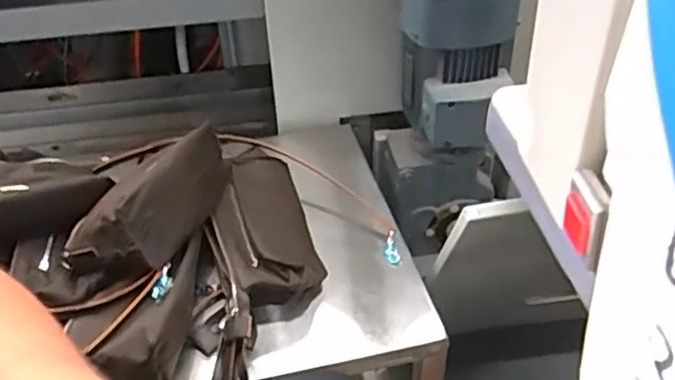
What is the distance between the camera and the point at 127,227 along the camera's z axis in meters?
0.735

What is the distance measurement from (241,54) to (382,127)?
59.6 centimetres

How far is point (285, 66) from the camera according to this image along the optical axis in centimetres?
109.9

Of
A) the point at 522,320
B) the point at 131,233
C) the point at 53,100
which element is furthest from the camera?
the point at 53,100

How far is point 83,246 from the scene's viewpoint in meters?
0.768

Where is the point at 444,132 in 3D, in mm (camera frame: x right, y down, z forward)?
(145, -78, 922)

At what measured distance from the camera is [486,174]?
1.106 meters

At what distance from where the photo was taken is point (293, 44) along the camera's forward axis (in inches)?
42.08

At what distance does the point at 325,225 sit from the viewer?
938 millimetres

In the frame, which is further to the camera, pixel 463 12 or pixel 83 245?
pixel 463 12

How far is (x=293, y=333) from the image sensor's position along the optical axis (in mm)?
794

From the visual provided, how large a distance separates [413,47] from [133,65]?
0.887m

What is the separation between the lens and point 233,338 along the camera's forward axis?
2.425ft

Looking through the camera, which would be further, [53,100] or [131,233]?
[53,100]

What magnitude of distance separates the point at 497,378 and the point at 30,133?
45.42 inches

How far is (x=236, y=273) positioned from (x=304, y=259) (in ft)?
0.296

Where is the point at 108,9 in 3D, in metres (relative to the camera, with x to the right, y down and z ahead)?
(-0.340, -0.267, 1.015)

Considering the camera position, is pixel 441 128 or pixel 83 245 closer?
pixel 83 245

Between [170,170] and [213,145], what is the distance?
103 mm

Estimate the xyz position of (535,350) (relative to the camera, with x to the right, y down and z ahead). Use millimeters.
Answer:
(373, 303, 1276)

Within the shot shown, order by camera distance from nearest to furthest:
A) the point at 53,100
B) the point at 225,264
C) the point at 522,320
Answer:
the point at 225,264 → the point at 522,320 → the point at 53,100

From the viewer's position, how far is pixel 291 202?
0.913 m

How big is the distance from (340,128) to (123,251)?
466mm
